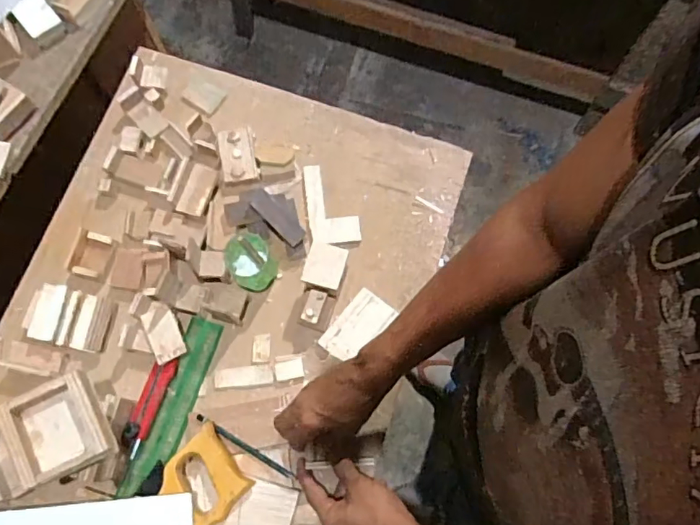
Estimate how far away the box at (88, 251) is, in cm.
67.2
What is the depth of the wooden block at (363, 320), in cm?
67.5
